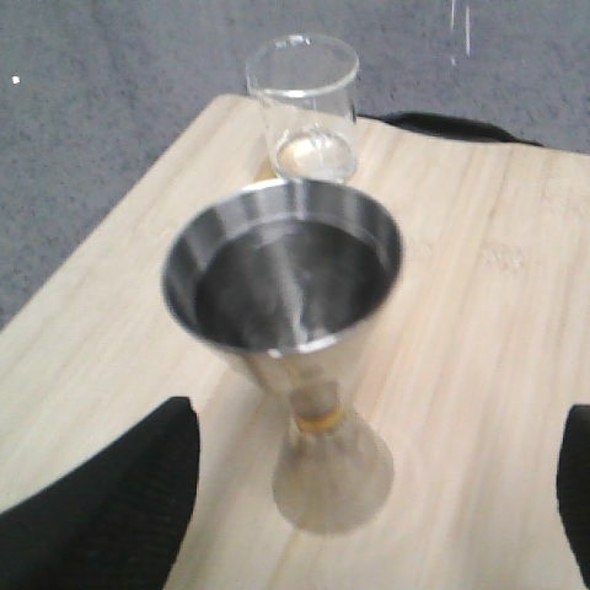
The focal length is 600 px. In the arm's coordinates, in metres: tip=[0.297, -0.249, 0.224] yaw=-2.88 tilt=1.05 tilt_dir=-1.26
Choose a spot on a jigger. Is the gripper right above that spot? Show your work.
Jigger: pixel (280, 275)
Where the gripper would land: (397, 571)
Gap right in the image ≈ -0.025 m
Gap up in the image ≈ 0.043 m
Image right, in the arm's axes = (cos(yaw), sin(yaw)) = (cos(-2.88), sin(-2.88)) = (-0.966, -0.259)
Image up, in the arm's axes = (-sin(yaw), cos(yaw)) = (0.259, -0.966)
Move = gap right · image right + gap up · image up = -0.025 · (-0.966, -0.259) + 0.043 · (0.259, -0.966) = (0.035, -0.035) m
Goal = tip + move = (0.297, -0.249) + (0.035, -0.035) = (0.332, -0.284) m
Distance to move = √(0.035² + (-0.035)²) = 0.049 m
Lined up (within 0.02 m)? 0.049 ≥ 0.02, so no
